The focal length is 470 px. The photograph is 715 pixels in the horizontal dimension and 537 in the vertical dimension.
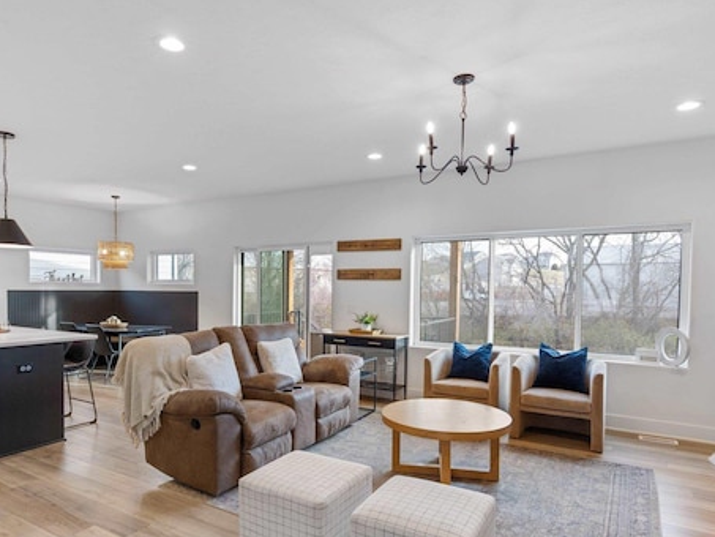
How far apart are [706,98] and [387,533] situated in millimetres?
3622

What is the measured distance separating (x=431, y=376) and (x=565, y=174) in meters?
2.51

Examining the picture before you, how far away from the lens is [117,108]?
136 inches

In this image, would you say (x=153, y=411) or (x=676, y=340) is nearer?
(x=153, y=411)

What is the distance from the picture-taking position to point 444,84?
3.14m

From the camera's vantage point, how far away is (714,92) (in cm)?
336

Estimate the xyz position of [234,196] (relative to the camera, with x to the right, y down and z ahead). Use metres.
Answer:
(-1.92, -1.11, 7.09)

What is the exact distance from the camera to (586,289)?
198 inches

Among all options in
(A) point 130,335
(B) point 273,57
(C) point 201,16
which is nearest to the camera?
(C) point 201,16

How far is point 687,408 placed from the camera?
448 centimetres

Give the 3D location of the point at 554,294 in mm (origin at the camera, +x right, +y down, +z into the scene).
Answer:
(2116, 281, 5191)

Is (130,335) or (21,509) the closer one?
(21,509)

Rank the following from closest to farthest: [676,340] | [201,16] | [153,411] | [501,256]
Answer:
[201,16] < [153,411] < [676,340] < [501,256]

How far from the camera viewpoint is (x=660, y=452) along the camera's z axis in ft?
13.6

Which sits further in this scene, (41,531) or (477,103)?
(477,103)

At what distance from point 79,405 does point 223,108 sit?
13.2 feet

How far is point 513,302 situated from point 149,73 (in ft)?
14.1

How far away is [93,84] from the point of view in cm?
301

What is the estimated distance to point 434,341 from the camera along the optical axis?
5.85 metres

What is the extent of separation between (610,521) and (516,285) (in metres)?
2.82

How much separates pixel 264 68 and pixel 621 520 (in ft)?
11.5

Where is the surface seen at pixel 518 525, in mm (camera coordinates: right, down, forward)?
(953, 1531, 2851)

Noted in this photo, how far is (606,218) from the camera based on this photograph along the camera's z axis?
15.8ft
